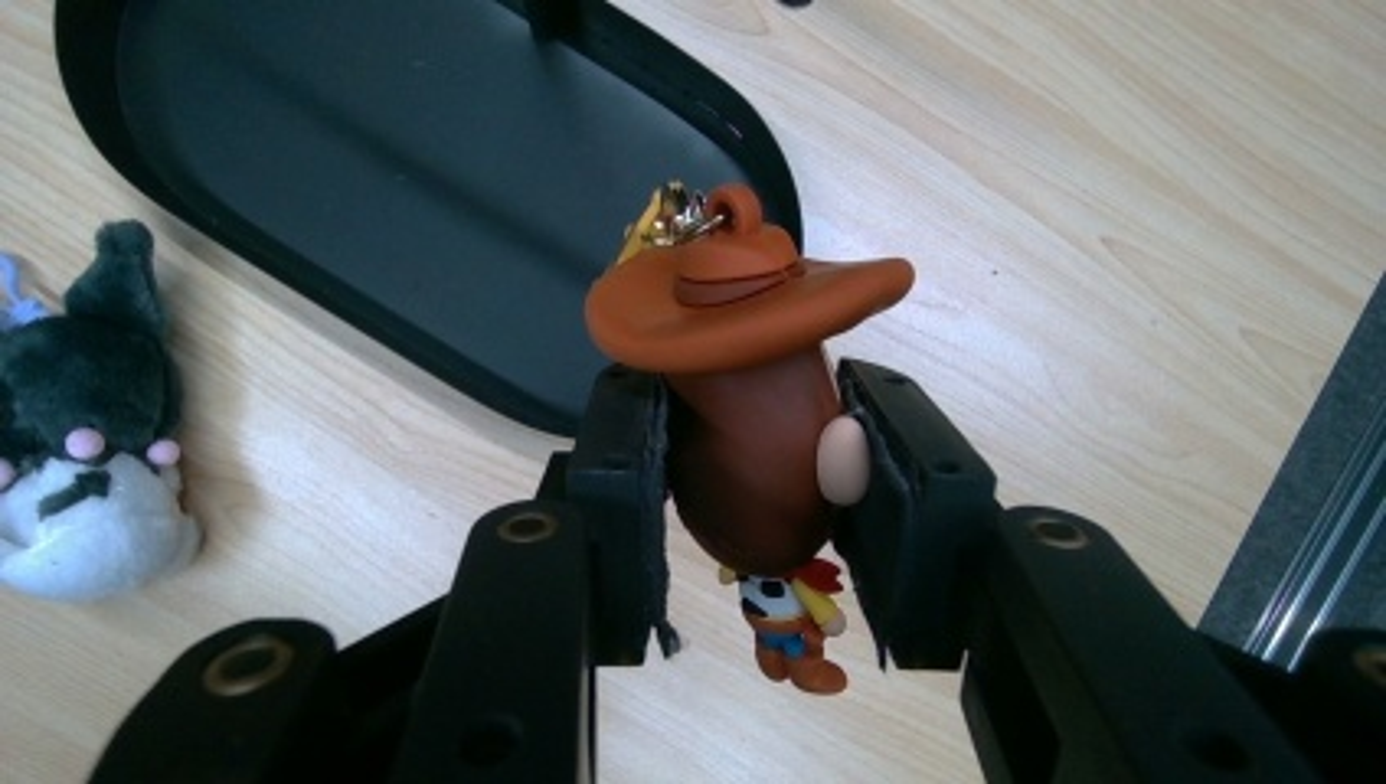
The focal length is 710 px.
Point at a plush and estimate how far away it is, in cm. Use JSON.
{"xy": [99, 530], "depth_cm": 23.5}
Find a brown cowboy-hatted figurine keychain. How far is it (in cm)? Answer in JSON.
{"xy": [714, 308], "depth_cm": 8.8}
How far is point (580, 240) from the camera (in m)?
0.29
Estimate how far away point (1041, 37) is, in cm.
31.2
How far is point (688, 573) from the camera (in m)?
0.29
